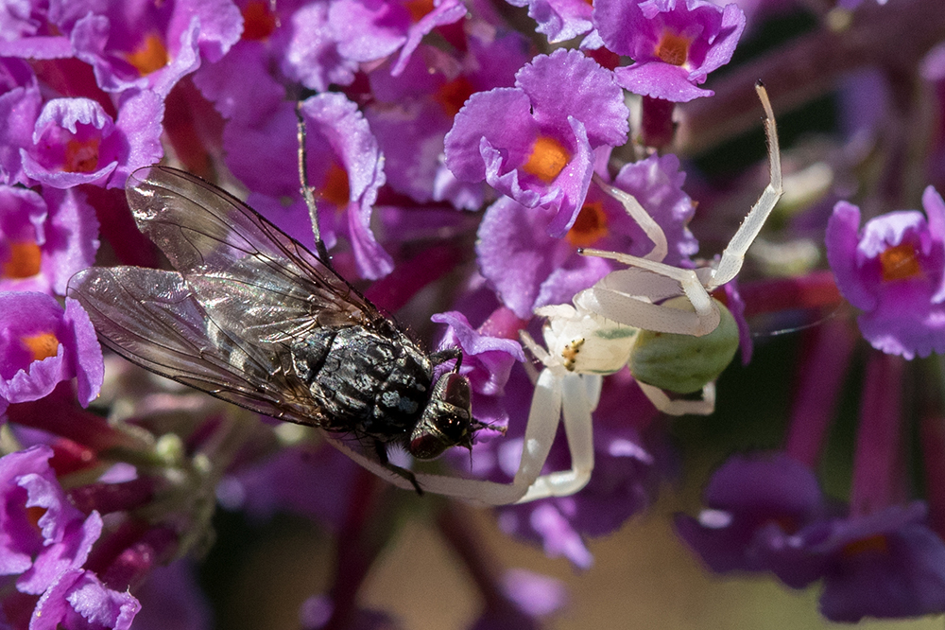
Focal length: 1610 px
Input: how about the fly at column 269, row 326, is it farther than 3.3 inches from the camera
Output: Nope
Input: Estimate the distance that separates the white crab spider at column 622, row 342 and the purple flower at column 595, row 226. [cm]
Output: 0.4 centimetres
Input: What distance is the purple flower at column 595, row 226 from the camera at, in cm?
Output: 5.4 centimetres
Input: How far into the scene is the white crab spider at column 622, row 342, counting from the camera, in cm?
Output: 5.4 centimetres
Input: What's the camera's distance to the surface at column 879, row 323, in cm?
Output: 5.4 centimetres
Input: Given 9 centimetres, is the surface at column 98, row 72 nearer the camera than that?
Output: Yep
